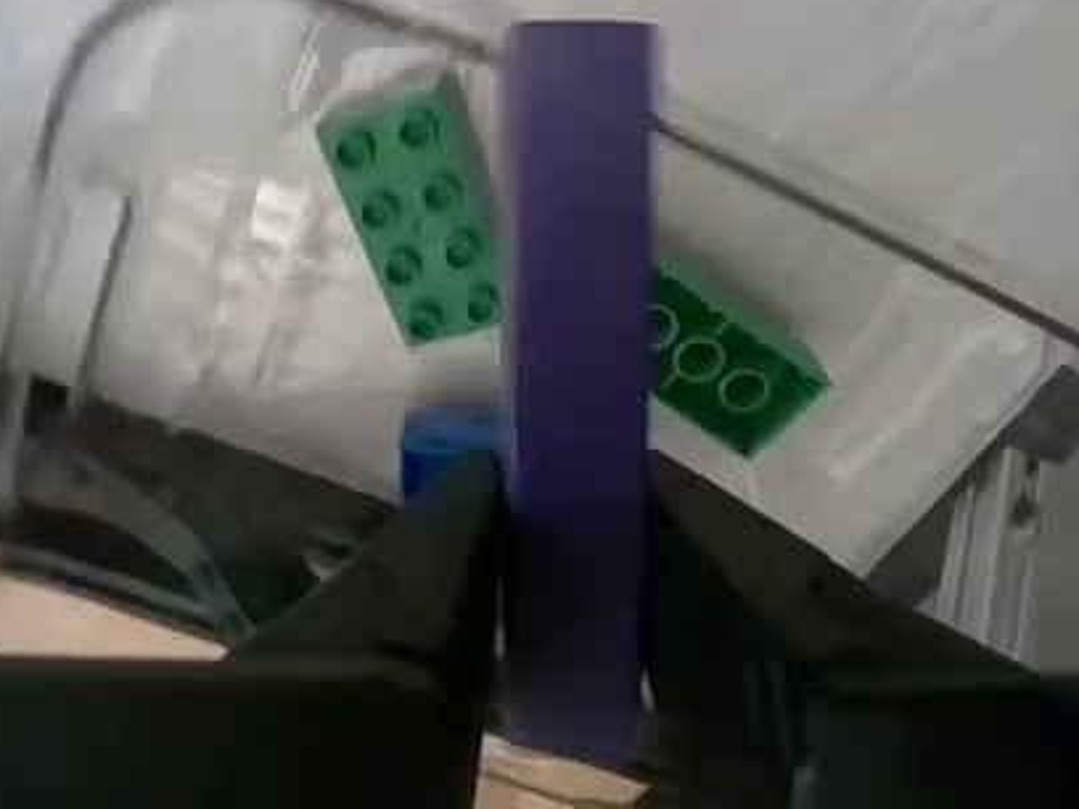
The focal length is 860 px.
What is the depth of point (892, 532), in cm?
28.1
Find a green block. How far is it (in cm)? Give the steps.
Location: (398, 138)
Opposite edges: (381, 90), (461, 331)
Size in the image = √((461 - 381)² + (331 - 90)²) = 254 px
Physical size ≈ 6.4 cm
Depth = focal length · physical size / size in the image = 860 · 6.4 / 254 = 21.7 cm
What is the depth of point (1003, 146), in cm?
21.7
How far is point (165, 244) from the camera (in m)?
0.248
